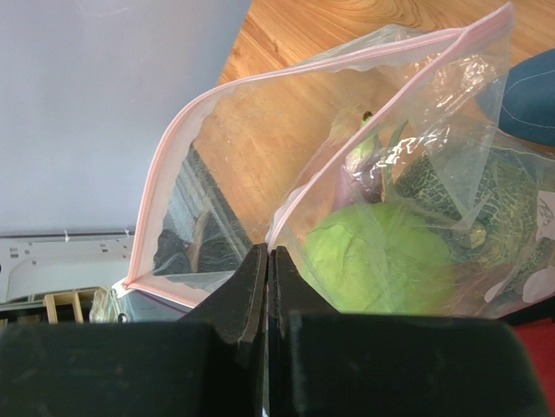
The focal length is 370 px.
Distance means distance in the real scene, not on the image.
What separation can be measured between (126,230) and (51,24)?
1.634 feet

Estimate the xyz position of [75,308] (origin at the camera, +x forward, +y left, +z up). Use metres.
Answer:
(3.722, 2.064, -1.018)

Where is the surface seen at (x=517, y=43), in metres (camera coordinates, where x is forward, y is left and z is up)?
(0.330, -0.210, 0.144)

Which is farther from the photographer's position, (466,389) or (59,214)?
(59,214)

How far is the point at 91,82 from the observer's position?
63.8 cm

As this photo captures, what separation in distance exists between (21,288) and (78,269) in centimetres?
6.4

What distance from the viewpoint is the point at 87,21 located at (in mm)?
569

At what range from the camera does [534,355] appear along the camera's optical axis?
0.286 metres

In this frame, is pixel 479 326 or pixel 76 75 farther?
pixel 76 75

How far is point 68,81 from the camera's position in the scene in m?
0.619

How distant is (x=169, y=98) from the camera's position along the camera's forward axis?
72.8 centimetres

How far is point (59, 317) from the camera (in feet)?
11.831

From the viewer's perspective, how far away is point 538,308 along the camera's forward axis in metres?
0.297

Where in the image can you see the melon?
[501, 204]

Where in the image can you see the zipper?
[150, 186]

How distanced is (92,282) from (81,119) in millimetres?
340

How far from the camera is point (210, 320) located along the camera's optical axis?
7.6cm

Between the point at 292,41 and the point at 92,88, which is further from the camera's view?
the point at 92,88

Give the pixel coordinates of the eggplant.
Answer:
(358, 169)

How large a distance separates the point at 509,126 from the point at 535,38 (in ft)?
0.369
